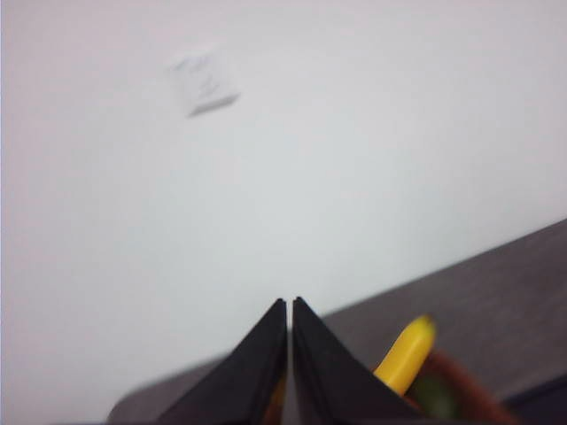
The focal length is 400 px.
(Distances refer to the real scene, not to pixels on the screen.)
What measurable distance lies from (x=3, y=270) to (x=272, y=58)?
1.909 ft

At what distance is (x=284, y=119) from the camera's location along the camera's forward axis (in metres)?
0.733

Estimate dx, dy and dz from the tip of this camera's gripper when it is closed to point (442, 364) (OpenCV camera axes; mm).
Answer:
(192, 162, 388)

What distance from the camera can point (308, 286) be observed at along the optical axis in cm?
78.9

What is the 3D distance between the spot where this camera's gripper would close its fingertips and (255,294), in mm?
660

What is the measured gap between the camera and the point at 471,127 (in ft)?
2.663

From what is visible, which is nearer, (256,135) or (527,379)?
(527,379)

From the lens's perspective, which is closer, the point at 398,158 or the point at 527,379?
the point at 527,379

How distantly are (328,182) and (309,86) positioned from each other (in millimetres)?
180

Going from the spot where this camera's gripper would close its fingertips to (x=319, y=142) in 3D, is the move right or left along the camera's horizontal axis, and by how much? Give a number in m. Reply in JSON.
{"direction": "right", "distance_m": 0.054}

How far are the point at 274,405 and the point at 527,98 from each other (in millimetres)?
929

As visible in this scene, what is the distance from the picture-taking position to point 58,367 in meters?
0.715

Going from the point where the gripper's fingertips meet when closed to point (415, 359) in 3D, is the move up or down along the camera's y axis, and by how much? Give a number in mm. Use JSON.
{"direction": "down", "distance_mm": 150}

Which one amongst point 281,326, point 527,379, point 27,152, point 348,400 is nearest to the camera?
point 348,400

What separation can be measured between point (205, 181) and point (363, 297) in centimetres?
39.3

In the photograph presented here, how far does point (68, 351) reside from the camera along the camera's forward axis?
0.715 m

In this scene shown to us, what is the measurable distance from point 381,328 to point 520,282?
26.4cm

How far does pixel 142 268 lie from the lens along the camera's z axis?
71.8 cm

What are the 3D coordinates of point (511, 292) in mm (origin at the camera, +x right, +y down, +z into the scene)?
(386, 139, 705)

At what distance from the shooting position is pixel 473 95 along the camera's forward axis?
0.801m

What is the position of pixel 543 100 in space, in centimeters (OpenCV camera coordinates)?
(52.9, -23.6, 84.4)

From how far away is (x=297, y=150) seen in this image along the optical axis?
0.745 metres

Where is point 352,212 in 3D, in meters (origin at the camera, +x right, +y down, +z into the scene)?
(0.121, -0.002, 0.784)

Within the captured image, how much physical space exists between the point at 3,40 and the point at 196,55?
0.298m

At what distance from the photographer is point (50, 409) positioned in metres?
0.725

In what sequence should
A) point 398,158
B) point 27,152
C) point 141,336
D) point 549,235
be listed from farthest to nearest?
point 549,235, point 398,158, point 141,336, point 27,152

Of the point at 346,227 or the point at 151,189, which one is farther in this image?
the point at 346,227
